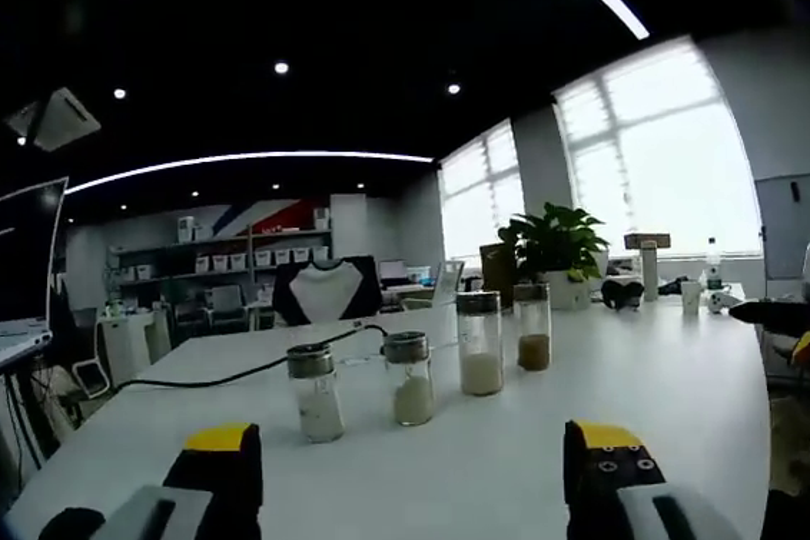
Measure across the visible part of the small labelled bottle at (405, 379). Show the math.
True size ≈ 3.8 cm
Opposite edges: (391, 381), (429, 376)
Apparent size = √((429 - 391)² + (381 - 376)²) = 38 px
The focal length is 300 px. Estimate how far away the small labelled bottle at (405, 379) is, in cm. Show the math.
Depth = focal length · true size / apparent size = 300 · 3.8 / 38 = 30.0 cm
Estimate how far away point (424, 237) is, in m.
4.909
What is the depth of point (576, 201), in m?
2.377
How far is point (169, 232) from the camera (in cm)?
388.7
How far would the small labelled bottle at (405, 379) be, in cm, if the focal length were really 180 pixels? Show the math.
Depth = focal length · true size / apparent size = 180 · 3.8 / 38 = 18.0 cm
